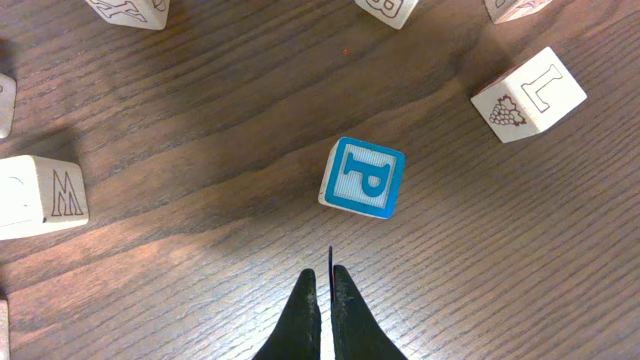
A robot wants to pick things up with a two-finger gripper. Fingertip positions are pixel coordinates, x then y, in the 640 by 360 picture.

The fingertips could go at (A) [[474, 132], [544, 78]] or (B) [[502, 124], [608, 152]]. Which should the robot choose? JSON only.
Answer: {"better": "A", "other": "finger_hits_object"}

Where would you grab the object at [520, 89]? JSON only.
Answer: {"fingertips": [[466, 73], [536, 151]]}

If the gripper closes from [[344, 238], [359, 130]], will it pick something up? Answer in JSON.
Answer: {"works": true}

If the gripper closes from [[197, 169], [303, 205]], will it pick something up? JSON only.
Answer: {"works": false, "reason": "finger_hits_object"}

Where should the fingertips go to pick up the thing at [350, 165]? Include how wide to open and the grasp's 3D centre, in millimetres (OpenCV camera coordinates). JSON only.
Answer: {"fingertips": [[302, 167], [405, 196]], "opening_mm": 53, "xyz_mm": [18, 2, 160]}

